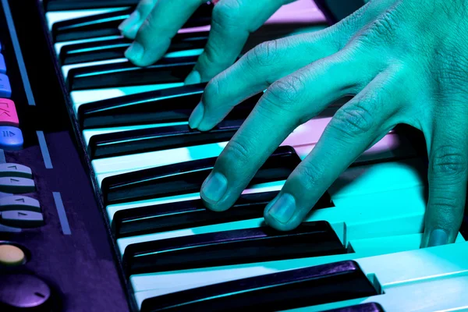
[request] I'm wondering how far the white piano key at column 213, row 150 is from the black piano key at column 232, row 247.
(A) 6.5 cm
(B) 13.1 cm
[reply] A
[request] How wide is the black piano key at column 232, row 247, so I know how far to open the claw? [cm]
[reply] 1.2 cm
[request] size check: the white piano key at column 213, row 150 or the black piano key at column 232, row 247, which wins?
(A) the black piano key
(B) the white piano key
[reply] B
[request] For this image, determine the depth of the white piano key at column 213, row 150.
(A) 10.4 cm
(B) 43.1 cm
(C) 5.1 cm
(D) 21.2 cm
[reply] B
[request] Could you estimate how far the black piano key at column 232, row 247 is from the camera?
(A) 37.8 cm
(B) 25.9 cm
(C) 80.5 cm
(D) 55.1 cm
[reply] A
